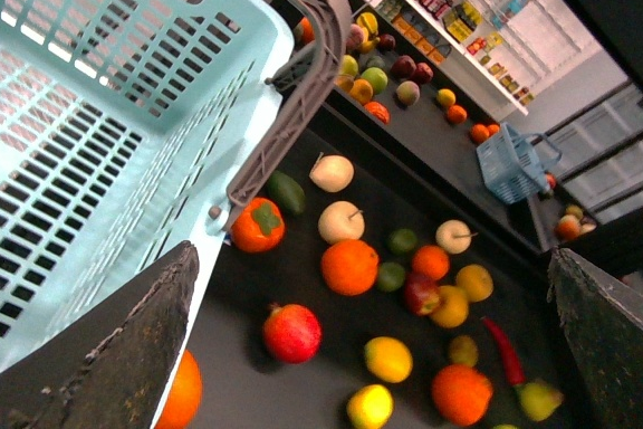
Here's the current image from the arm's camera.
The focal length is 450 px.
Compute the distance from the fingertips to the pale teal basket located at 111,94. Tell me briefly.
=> Around 17 inches to the pale teal basket located at 111,94.
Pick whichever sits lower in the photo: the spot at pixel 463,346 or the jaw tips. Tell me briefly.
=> The spot at pixel 463,346 is lower in the photo.
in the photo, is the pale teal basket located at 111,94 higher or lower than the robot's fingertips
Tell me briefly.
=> The pale teal basket located at 111,94 is higher in the photo.
